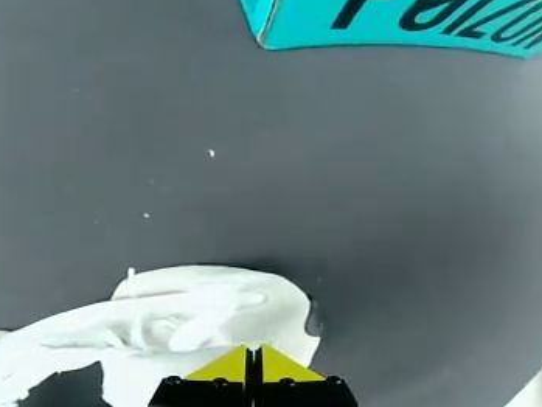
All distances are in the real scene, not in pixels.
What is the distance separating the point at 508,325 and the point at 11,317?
45.4 cm

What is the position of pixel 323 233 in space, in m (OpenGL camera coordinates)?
(0.037, -0.021, -0.228)

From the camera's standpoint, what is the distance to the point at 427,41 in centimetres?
26.3

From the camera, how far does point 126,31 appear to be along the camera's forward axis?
21.6 cm

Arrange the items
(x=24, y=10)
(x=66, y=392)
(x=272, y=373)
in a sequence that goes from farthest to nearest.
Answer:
(x=24, y=10), (x=66, y=392), (x=272, y=373)

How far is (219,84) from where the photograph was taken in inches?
8.90

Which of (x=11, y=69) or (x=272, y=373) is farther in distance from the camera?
(x=11, y=69)

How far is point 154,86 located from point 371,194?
0.584 ft

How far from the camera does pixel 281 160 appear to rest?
228mm

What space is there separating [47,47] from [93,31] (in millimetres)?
42

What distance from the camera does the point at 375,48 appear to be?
26.0 centimetres

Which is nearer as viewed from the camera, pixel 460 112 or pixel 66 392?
pixel 66 392

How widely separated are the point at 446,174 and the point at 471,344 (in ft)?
0.528

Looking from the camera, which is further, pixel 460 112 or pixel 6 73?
pixel 460 112

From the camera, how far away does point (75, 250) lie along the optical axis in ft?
0.628

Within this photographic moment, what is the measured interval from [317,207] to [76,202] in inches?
6.58

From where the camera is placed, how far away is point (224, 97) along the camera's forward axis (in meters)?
0.225

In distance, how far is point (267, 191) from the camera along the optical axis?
8.79 inches

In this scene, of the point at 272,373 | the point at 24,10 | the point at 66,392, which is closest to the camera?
the point at 272,373

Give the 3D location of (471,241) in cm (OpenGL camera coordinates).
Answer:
(18.3, -3.1, -25.8)

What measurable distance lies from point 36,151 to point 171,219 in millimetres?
117

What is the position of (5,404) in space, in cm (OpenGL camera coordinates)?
(-20.6, -15.2, -15.5)

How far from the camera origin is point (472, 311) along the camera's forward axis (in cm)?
25.2
